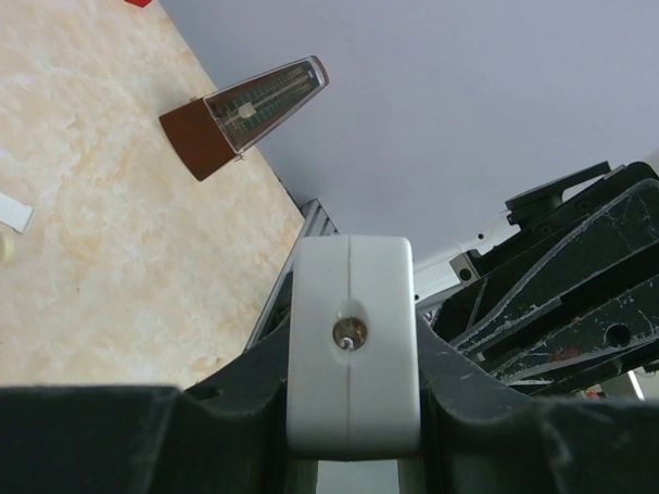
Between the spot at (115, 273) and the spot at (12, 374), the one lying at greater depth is the spot at (115, 273).
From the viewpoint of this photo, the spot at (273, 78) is 560mm away.
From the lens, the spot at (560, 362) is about 158mm away.
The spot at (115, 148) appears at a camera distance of 513mm.
